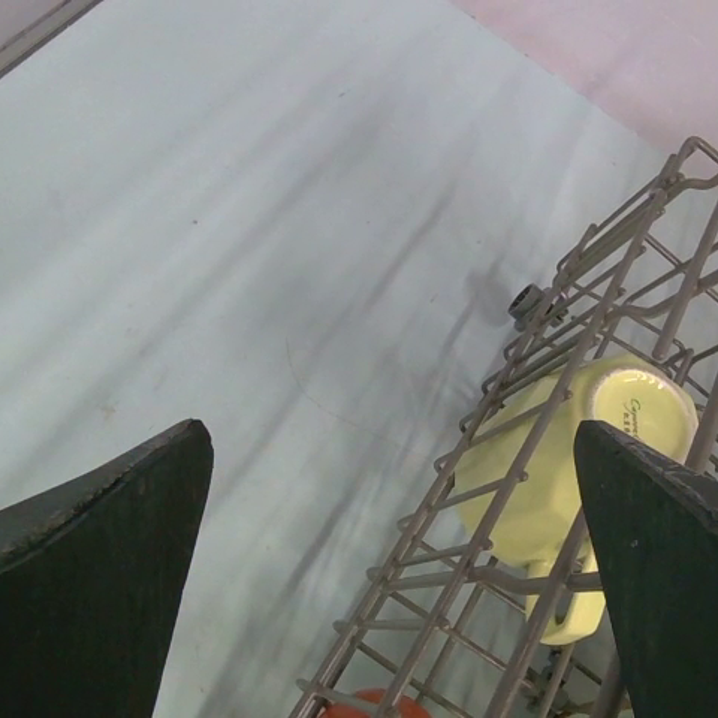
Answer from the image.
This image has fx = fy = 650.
### Should the gripper move to the right or to the left in order to pull away from the pale yellow cup at pixel x=627, y=395?
Left.

### If the gripper moves 200 millimeters straight forward, do its fingertips undershoot the position level with the pale yellow cup at pixel x=627, y=395?
No.

